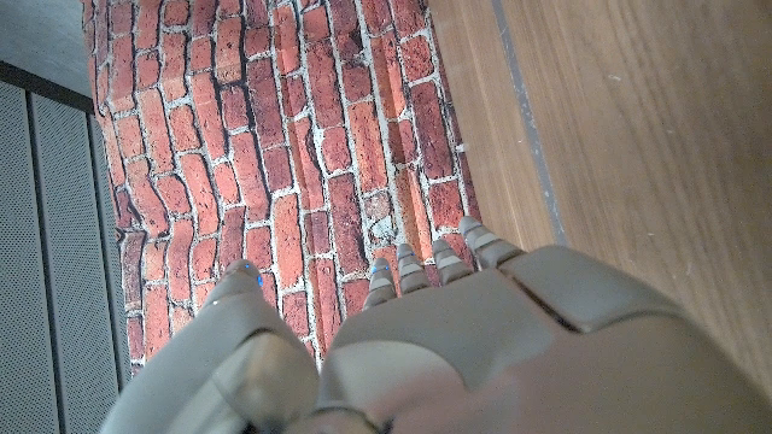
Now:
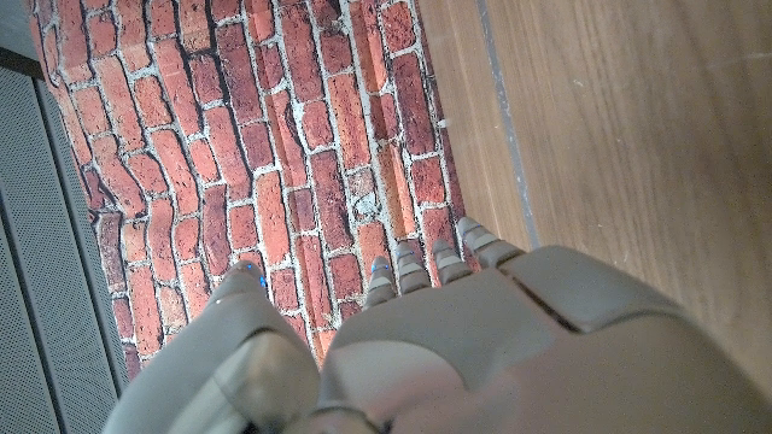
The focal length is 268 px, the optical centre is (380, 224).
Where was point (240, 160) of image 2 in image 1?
[261, 183]
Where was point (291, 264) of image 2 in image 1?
[304, 288]
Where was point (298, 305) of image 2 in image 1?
[309, 332]
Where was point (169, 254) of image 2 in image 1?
[185, 274]
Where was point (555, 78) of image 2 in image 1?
[586, 78]
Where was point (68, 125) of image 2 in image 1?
[108, 150]
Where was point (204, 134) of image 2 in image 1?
[228, 158]
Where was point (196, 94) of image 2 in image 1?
[224, 121]
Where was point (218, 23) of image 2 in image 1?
[249, 58]
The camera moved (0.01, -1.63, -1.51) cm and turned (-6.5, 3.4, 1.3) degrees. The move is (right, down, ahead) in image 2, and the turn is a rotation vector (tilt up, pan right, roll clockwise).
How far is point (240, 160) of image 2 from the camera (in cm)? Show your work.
Same point in image 1: (261, 183)
Lens distortion: small
Corrected for the turn = (261, 183) rotated by (6.5, -3.4, -1.3) degrees = (237, 153)
Disparity in y = 153 - 160 = -7 px, too small to triangulate
Depth by eye ≈ 58.8 cm
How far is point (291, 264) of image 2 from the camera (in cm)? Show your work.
Same point in image 1: (304, 288)
Lens distortion: small
Corrected for the turn = (304, 288) rotated by (6.5, -3.4, -1.3) degrees = (289, 259)
Disparity in y = 259 - 264 = -5 px, too small to triangulate
Depth by eye ≈ 57.3 cm
